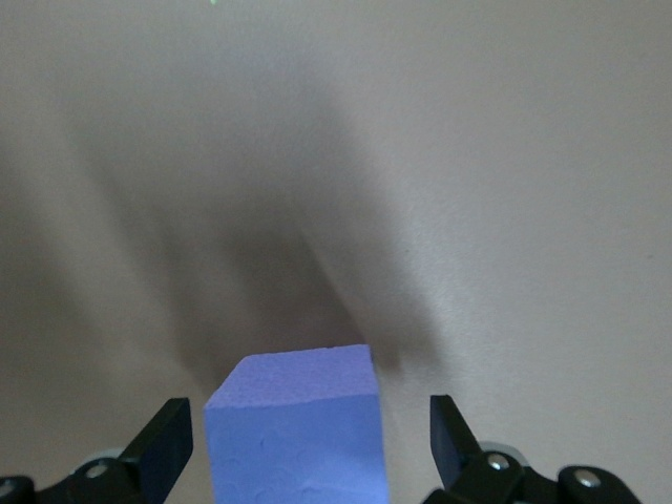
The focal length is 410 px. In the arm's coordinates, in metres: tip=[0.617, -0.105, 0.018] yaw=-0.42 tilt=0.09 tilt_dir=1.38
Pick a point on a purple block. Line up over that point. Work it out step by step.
Purple block: pixel (298, 431)
Spot straight below the gripper: (311, 401)
Error right in the image: about -0.002 m
Error up in the image: about 0.004 m
Image right, in the arm's axes = (cos(yaw), sin(yaw)) = (cos(-0.42), sin(-0.42)) = (0.913, -0.408)
Image up, in the arm's axes = (-sin(yaw), cos(yaw)) = (0.408, 0.913)
Move = error right * image right + error up * image up = -0.002 * (0.913, -0.408) + 0.004 * (0.408, 0.913) = (0.000, 0.004) m
Goal = tip + move = (0.617, -0.105) + (0.000, 0.004) = (0.617, -0.101) m
Length of the move = sqrt(0.000^2 + 0.004^2) = 0.004 m
Lined up before moving (within 0.02 m)? 0.004 < 0.02, so yes
